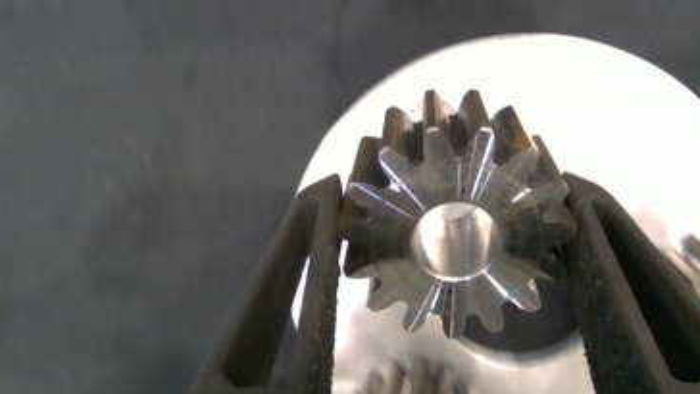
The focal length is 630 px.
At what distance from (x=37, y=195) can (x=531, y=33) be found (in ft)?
0.527

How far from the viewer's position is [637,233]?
0.318 ft

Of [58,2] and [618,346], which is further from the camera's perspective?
[58,2]

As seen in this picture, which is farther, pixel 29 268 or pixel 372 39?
pixel 29 268

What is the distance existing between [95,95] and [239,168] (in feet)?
0.162

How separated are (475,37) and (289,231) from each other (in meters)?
0.095

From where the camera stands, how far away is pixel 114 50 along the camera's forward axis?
7.57 inches

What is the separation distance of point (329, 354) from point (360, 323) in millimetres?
89

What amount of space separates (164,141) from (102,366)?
8.3 cm

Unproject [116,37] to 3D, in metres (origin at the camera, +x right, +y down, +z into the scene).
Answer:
(-0.069, -0.047, 0.191)

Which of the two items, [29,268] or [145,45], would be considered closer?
[145,45]

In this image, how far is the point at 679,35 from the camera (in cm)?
16.1

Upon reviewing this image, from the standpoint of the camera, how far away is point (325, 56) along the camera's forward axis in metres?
0.180

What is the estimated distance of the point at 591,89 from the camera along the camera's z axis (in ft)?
0.537

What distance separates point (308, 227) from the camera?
0.351ft

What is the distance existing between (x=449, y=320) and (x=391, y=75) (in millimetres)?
86

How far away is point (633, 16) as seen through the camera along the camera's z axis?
162mm

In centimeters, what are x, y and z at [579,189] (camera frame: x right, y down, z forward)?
(4.1, -0.1, 10.9)

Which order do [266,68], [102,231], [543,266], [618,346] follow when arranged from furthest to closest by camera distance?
[102,231]
[266,68]
[543,266]
[618,346]

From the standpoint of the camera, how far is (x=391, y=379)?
0.576 ft

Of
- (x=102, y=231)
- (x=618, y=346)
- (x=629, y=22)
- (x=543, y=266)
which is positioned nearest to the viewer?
(x=618, y=346)

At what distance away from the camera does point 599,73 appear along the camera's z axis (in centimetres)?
16.3

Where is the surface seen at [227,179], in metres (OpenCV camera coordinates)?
(-0.037, -0.005, 0.194)
